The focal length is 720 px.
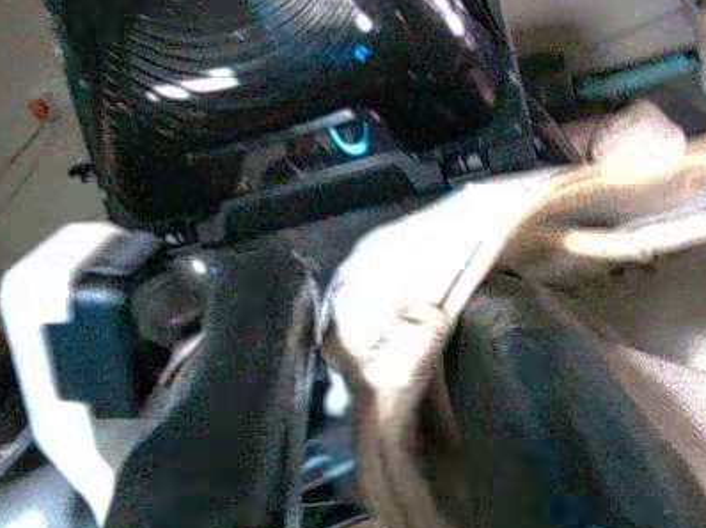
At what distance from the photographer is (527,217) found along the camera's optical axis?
8.9 cm

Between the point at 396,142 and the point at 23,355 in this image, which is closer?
the point at 23,355

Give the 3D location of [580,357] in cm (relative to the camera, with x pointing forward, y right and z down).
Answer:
(7.3, 2.3, 0.9)

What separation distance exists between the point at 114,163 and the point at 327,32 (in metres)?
0.28

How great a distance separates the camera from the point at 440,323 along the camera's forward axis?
3.27 inches

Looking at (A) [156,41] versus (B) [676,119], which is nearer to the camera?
(A) [156,41]

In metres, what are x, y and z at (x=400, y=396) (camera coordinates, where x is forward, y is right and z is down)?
(0.081, 0.005, 0.015)

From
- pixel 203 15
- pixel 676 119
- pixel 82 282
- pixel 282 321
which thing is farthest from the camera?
pixel 676 119

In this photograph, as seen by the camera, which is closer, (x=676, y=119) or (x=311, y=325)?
(x=311, y=325)

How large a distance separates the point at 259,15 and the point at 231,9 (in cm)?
2.9

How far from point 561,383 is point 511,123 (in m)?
0.68

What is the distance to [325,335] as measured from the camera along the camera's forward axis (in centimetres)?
8.7

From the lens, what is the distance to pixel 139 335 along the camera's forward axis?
0.17 metres

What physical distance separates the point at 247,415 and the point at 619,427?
33 millimetres

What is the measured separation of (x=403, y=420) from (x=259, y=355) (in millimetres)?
20

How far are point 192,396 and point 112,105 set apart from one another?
0.74 meters

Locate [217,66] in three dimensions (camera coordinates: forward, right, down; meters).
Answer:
(0.705, -0.137, -0.199)

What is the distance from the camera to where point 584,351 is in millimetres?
74

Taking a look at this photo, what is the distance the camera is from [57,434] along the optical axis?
0.18 m

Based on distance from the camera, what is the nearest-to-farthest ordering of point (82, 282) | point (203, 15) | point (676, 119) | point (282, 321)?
1. point (282, 321)
2. point (82, 282)
3. point (203, 15)
4. point (676, 119)

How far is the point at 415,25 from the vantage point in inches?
26.30

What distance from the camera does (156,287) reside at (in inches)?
7.18

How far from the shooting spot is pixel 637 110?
113.6cm
